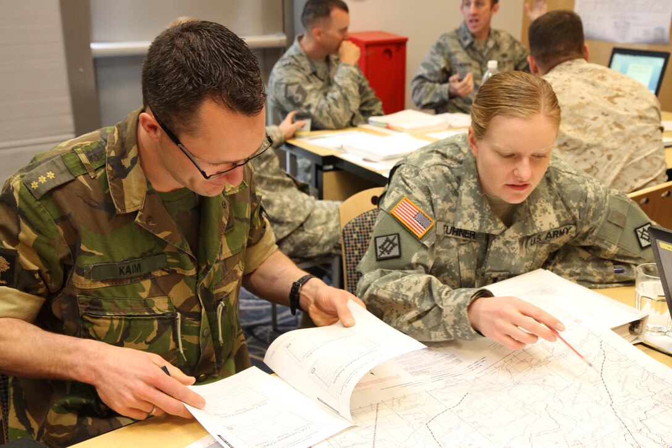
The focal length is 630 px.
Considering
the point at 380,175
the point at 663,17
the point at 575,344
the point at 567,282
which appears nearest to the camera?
the point at 575,344

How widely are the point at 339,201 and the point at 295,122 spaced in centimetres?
73

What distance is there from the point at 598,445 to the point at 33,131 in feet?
10.7

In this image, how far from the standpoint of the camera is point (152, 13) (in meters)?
3.88

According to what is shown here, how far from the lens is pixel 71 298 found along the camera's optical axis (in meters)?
1.20

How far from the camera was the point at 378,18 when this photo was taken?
4.81 metres

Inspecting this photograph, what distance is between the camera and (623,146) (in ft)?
8.30

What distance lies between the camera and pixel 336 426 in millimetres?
1033

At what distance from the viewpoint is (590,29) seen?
4.73 metres

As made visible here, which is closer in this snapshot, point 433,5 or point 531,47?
point 531,47

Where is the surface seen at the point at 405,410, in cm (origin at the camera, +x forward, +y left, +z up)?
(109, -12, -32)

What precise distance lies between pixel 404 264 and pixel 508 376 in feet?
1.23

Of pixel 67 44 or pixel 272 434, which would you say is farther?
pixel 67 44

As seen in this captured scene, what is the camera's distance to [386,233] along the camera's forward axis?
1481 millimetres

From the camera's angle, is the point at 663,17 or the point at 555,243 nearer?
the point at 555,243

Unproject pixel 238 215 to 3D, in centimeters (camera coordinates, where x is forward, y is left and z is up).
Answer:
(141, 22, 2)

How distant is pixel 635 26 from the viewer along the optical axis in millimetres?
4457

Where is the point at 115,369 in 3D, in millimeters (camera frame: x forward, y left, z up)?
(1028, 360, -237)

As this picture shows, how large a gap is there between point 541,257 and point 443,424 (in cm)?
70

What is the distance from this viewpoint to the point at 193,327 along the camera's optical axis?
4.36 feet

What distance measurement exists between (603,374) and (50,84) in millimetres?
3189

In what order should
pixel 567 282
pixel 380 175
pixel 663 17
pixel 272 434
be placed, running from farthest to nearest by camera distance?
1. pixel 663 17
2. pixel 380 175
3. pixel 567 282
4. pixel 272 434

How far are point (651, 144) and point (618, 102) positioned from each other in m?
0.23
